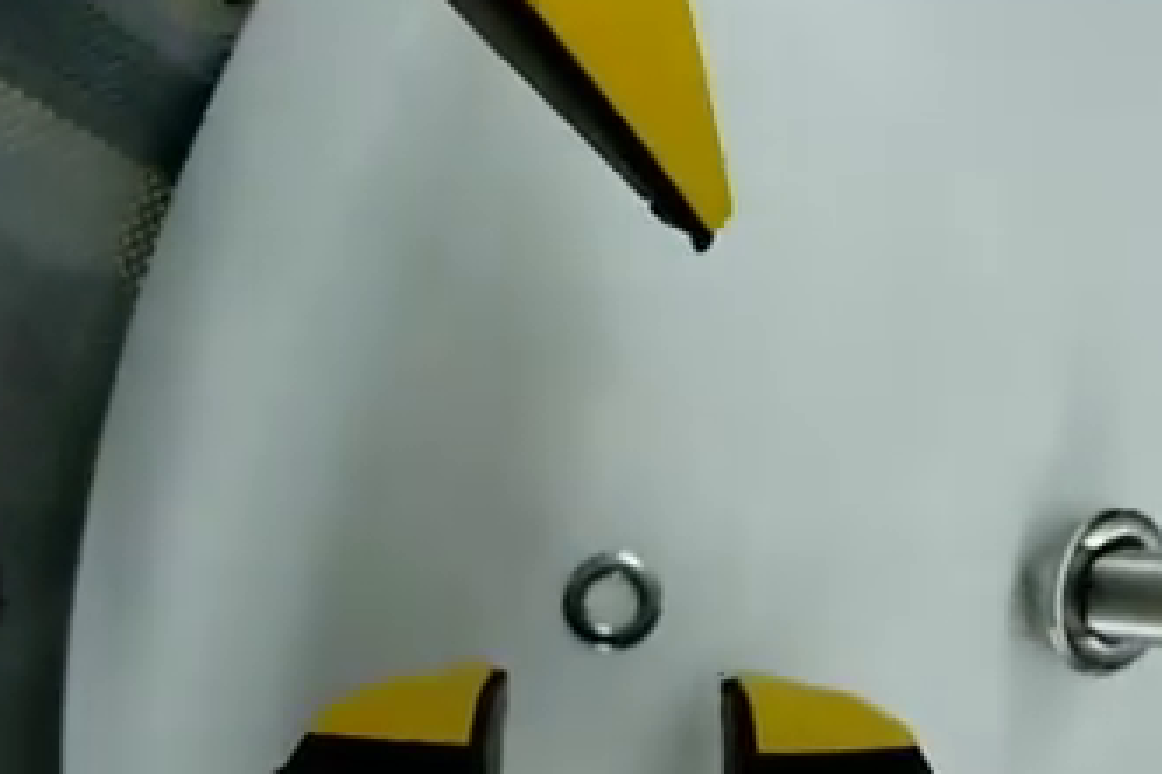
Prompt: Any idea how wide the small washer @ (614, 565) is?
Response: 0.018 meters.

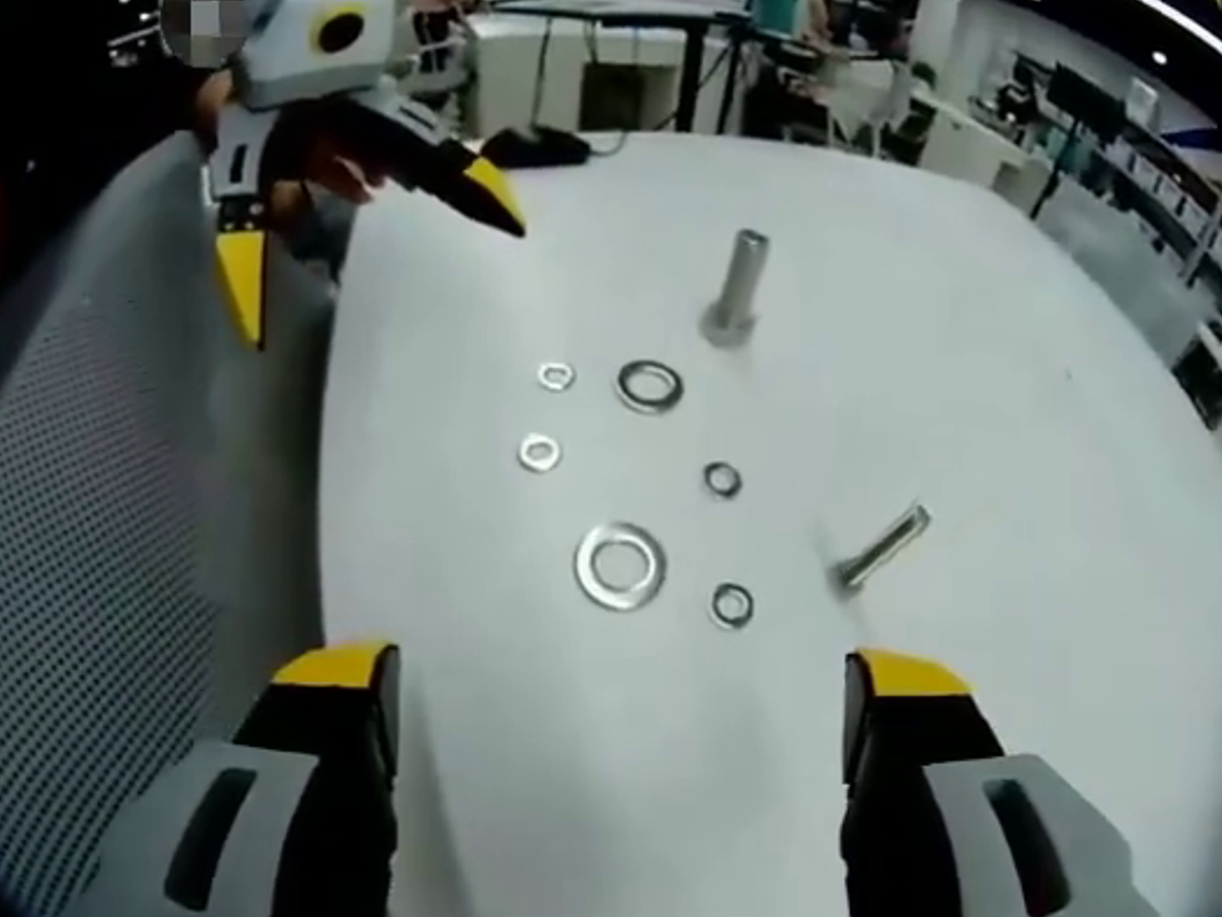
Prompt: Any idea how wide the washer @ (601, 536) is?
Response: 0.035 meters.

